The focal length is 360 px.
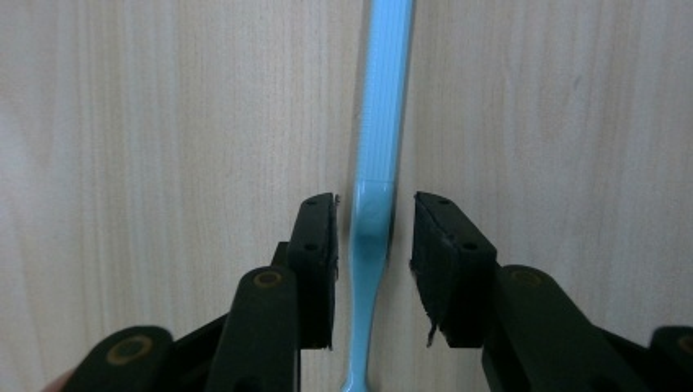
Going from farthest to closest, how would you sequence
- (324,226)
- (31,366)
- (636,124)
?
1. (31,366)
2. (636,124)
3. (324,226)

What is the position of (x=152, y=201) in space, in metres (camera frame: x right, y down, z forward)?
(-0.070, 0.002, 0.127)

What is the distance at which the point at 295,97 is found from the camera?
12.0 centimetres

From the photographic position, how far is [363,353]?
0.414 feet

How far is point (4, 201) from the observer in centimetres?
13.1

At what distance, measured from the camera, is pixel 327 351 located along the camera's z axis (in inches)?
5.06

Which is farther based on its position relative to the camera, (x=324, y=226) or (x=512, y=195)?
(x=512, y=195)

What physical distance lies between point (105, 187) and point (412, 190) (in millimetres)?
110

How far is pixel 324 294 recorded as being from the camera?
0.07m

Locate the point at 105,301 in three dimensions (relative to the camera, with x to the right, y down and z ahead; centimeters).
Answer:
(-9.1, 4.0, 13.3)

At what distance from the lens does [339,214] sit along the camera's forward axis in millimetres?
123

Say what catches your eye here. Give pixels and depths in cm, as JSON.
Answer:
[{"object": "toothbrush", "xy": [384, 98], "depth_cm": 11.4}]

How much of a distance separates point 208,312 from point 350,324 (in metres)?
0.05

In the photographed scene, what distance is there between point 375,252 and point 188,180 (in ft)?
0.23

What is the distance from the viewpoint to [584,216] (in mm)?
117

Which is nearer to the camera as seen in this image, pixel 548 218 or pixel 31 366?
pixel 548 218

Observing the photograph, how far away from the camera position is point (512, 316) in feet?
0.19

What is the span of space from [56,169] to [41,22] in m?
0.05
